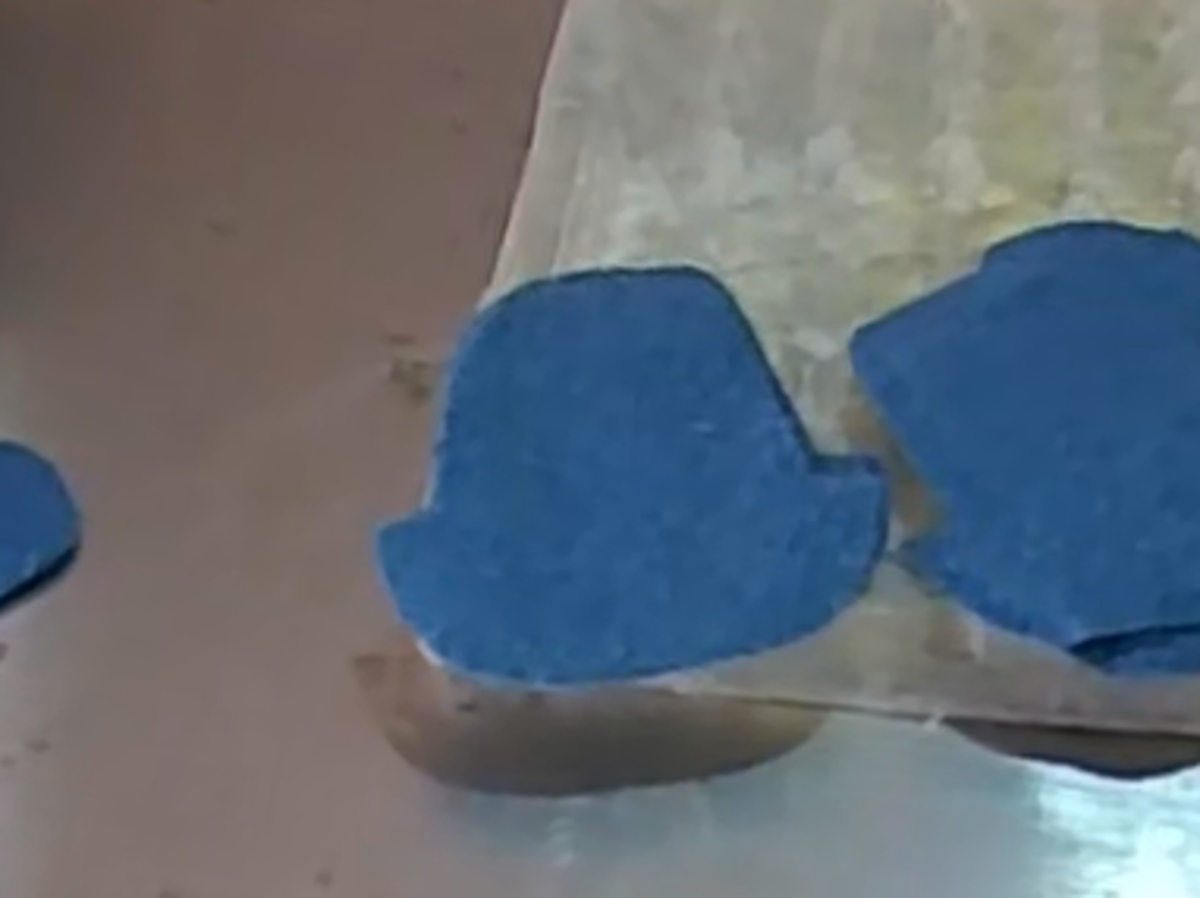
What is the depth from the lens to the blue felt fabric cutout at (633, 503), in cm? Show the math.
Edge pixels: (380, 530), (887, 530)
True span across the line of sight ≈ 13.7 cm
Span in the image = 887 - 380 = 507 px
Focal length ≈ 2100 px
Depth = focal length * true span / span in the image = 2100 * 13.7 / 507 = 56.7 cm
